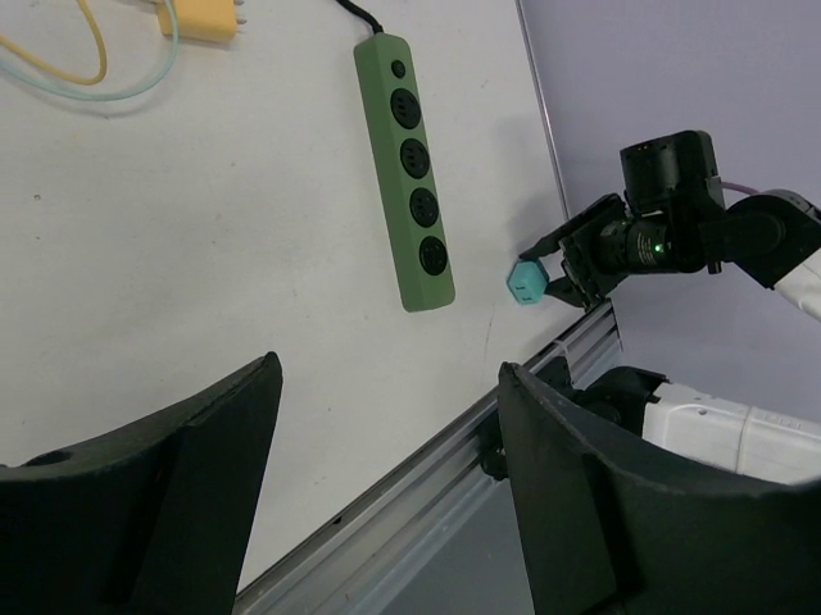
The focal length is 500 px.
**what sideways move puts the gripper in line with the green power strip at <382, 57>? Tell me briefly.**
22 mm left.

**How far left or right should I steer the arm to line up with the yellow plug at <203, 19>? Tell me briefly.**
My estimate is 134 mm left.

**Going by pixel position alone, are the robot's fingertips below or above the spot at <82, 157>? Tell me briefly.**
In the frame, the robot's fingertips are below the spot at <82, 157>.

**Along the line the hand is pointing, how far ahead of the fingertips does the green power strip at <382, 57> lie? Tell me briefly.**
The green power strip at <382, 57> is 369 mm ahead.

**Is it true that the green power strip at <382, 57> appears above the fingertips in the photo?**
Yes.

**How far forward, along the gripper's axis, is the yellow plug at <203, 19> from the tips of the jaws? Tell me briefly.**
About 275 mm.

